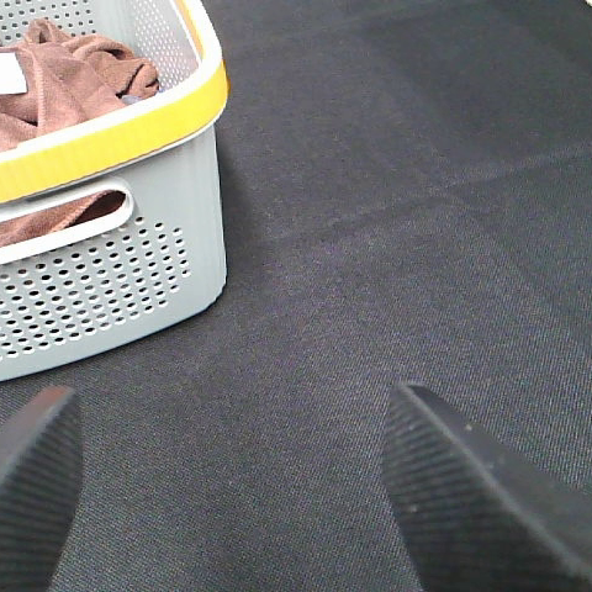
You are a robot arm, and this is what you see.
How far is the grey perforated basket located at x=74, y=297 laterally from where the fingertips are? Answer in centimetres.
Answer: Left: 9.2 cm.
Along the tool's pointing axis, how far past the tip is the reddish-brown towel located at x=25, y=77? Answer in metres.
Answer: 0.393 m.
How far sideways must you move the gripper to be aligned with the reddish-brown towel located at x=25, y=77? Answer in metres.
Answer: Left: 0.152 m.
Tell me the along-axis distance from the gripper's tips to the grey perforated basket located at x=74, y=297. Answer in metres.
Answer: 0.243 m.
